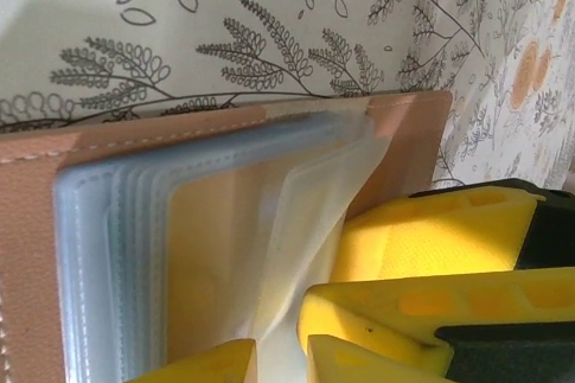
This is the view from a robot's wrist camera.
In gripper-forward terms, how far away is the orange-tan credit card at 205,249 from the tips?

7 millimeters

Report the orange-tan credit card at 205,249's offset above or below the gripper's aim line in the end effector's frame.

up: 22 millimeters

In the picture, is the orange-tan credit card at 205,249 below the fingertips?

no

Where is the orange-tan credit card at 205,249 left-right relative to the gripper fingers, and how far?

left: 15 millimeters

